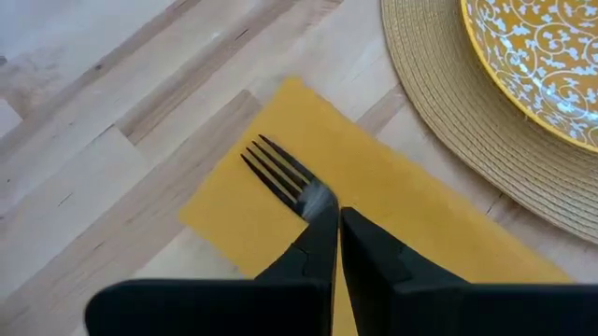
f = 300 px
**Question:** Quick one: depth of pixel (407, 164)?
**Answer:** The distance from the camera to pixel (407, 164) is 7.6 inches.

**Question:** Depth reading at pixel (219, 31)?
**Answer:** As far as I can tell, pixel (219, 31) is 8.3 inches from the camera.

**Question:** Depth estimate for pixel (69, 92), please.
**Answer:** Pixel (69, 92) is at a depth of 7.9 inches.

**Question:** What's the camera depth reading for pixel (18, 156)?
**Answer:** Seen from the camera, pixel (18, 156) lies at a depth of 7.5 inches.

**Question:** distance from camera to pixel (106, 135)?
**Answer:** Looking through the camera, pixel (106, 135) is about 7.7 inches away.

